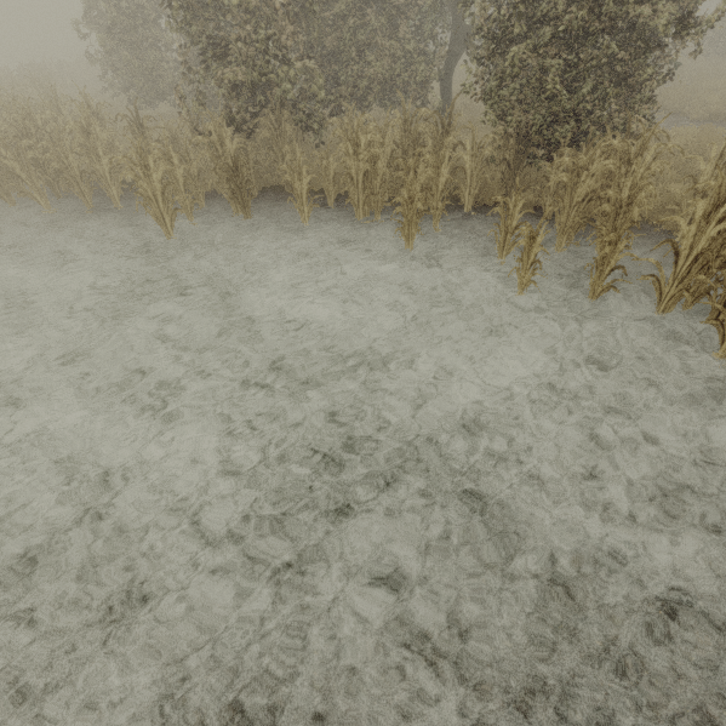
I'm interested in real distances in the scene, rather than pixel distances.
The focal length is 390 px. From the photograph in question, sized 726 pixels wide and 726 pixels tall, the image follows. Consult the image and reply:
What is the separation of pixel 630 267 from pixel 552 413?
3942 millimetres

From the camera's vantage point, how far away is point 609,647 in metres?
2.79

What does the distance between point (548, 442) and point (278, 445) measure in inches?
116

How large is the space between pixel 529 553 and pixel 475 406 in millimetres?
1680

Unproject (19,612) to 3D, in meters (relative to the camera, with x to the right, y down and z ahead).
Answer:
(-2.82, 2.06, 3.22)

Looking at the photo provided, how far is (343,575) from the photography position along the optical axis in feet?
10.8

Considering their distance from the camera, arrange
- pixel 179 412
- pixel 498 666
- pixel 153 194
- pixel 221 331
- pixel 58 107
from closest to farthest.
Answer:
pixel 498 666, pixel 179 412, pixel 221 331, pixel 153 194, pixel 58 107

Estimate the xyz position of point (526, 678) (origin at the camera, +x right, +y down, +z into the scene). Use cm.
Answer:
(115, 222, 270)

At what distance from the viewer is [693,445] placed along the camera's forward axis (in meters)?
3.98

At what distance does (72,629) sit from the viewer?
310 centimetres

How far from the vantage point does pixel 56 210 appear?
10024 millimetres

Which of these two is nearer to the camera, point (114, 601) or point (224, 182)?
point (114, 601)

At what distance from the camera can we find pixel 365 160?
7701 mm

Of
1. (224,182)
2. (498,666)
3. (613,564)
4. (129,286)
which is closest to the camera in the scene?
(498,666)

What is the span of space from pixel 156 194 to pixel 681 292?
30.0 feet

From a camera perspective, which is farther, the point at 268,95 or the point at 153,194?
the point at 268,95

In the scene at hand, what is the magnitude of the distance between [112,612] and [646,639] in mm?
4150

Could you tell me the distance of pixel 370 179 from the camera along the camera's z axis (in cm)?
813

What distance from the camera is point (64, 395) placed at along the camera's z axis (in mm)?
5086

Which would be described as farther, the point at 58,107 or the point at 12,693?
the point at 58,107

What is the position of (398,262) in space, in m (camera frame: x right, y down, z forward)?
(0.66, -1.86, 7.19)

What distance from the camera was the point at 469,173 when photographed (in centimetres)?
809

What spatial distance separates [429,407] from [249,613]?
106 inches
